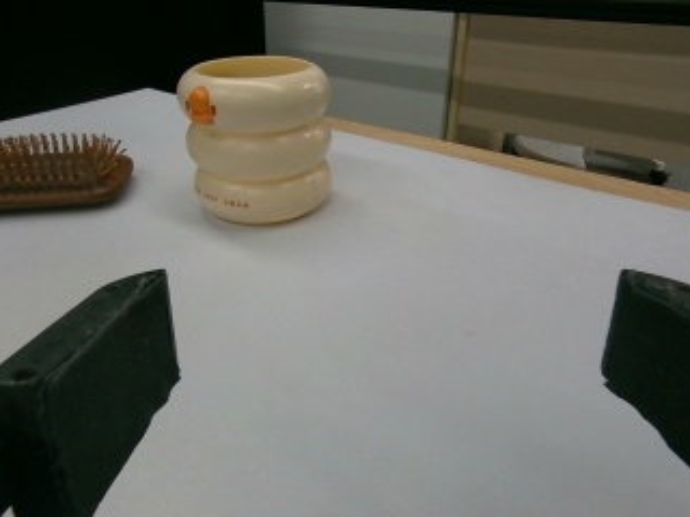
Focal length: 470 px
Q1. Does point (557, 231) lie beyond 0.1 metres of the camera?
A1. yes

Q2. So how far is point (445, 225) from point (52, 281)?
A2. 0.254 metres

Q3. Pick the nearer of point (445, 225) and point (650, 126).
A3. point (445, 225)

